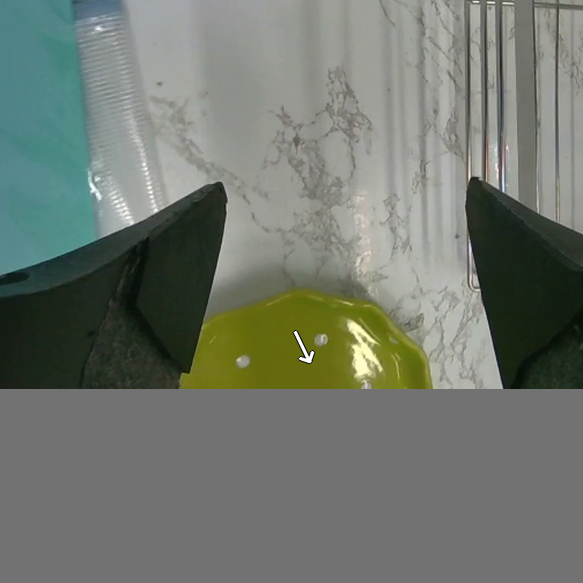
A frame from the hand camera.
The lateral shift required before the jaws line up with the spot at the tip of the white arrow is 2.4 cm to the left.
